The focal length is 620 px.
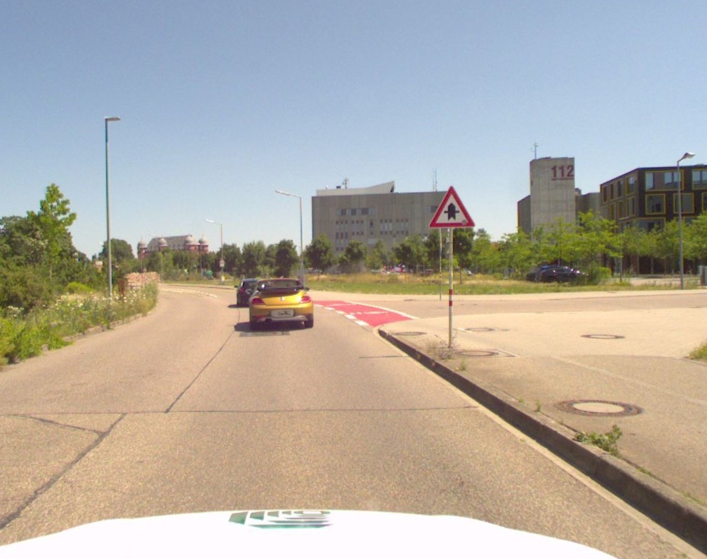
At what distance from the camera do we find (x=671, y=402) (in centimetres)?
664

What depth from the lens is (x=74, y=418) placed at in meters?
6.29

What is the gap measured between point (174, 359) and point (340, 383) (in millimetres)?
3956

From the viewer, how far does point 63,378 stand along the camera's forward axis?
906 cm

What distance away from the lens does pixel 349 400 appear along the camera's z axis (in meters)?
7.43

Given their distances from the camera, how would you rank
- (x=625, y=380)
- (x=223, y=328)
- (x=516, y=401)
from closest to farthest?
(x=516, y=401)
(x=625, y=380)
(x=223, y=328)

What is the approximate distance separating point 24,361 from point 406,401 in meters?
8.00

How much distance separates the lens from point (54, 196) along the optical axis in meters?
25.3

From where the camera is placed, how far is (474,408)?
717 cm

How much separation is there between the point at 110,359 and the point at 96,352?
1213 mm

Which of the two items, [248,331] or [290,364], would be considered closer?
[290,364]

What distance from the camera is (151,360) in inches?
432

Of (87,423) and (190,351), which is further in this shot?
(190,351)

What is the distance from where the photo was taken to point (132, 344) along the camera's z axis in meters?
13.9

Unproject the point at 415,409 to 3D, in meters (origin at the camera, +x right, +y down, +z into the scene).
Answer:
(0.63, 1.42, 7.11)

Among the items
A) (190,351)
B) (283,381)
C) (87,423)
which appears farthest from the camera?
(190,351)

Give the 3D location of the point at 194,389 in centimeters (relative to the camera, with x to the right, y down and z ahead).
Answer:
(-211, 142, 791)

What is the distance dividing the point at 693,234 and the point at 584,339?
69.8 metres

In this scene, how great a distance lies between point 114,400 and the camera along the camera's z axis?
7235mm

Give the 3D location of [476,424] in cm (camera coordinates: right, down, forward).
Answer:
(116, 141, 641)

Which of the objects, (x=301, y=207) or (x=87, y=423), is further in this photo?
(x=301, y=207)

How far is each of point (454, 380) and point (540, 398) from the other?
189 centimetres

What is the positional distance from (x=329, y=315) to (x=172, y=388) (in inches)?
547
